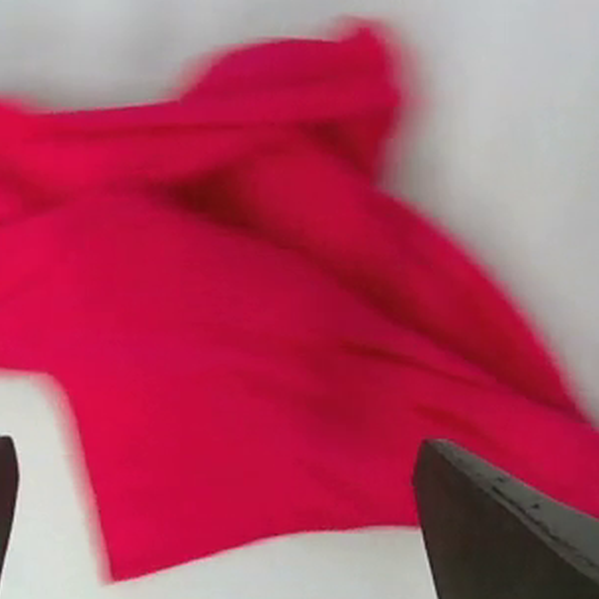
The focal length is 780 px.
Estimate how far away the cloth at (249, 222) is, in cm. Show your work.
Real size ≈ 23.3 cm
Edge pixels: (245, 47), (258, 541)
Size in the image = √((258 - 245)² + (541 - 47)²) = 494 px
Depth = focal length × real size / size in the image = 780 × 23.3 / 494 = 36.8 cm
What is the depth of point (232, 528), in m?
0.381
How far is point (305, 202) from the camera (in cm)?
34.3
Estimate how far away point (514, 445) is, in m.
0.337
